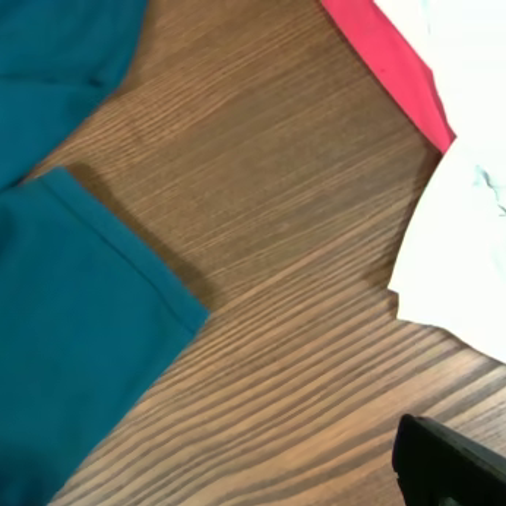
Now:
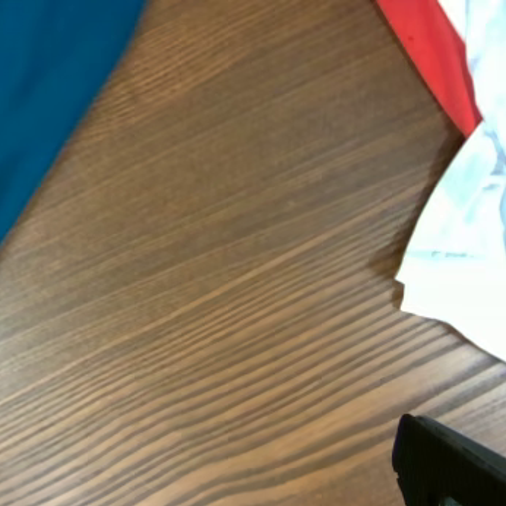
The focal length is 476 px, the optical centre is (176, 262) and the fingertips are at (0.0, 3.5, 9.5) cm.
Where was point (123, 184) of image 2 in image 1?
[132, 216]
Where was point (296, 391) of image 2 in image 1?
[303, 401]
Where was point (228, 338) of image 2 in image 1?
[236, 352]
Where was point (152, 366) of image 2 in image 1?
[166, 382]
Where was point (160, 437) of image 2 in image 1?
[175, 452]
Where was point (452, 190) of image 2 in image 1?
[435, 202]
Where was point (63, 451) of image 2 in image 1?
[86, 468]
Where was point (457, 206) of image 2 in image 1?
[441, 215]
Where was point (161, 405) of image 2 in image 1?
[175, 421]
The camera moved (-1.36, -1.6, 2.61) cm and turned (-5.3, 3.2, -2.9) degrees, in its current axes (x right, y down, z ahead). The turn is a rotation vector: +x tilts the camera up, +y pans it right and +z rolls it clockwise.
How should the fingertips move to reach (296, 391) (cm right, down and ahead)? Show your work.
Match in image 1: (303, 401)
Lens distortion: small
Without the rotation = (303, 401) rotated by (5.3, -3.2, 2.9) degrees = (267, 358)
Parallax in y = 358 − 391 = -33 px
Pixels from centre = 358 − 262 = 96 px
Depth = (focal length × move down − pixels from centre × move ahead) ÷ parallax = (476 × (-1.6) − 96 × 2.61) ÷ (-33) = (-761.6 − 250.56) ÷ (-33) = -1012.16 ÷ (-33) = 30.7 cm
Right of the camera = (x − centre x) × depth ÷ focal length = (296 − 176) × 30.7 ÷ 476 = 7.7 cm
Down from the camera = (y − centre y) × depth ÷ focal length = (391 − 262) × 30.7 ÷ 476 = 8.3 cm
Offset = (right, down, depth) − fingertips = (7.7, 8.3, 30.7) − (0.0, 3.5, 9.5) = (7.7, 4.8, 21.2) cm
Between the fingers? no
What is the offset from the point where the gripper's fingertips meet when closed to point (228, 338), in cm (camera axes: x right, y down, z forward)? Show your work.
Match in image 1: (236, 352)
Lens distortion: small
Without the rotation = (236, 352) rotated by (5.3, -3.2, 2.9) degrees = (205, 309)
Parallax in y = 309 − 338 = -29 px
Pixels from centre = 309 − 262 = 47 px
Depth = (focal length × move down − pixels from centre × move ahead) ÷ parallax = (476 × (-1.6) − 47 × 2.61) ÷ (-29) = (-761.6 − 122.67) ÷ (-29) = -884.27 ÷ (-29) = 30.5 cm
Right of the camera = (x − centre x) × depth ÷ focal length = (228 − 176) × 30.5 ÷ 476 = 3.3 cm
Down from the camera = (y − centre y) × depth ÷ focal length = (338 − 262) × 30.5 ÷ 476 = 4.9 cm
Offset = (right, down, depth) − fingertips = (3.3, 4.9, 30.5) − (0.0, 3.5, 9.5) = (3.3, 1.4, 21.0) cm
Between the fingers? no
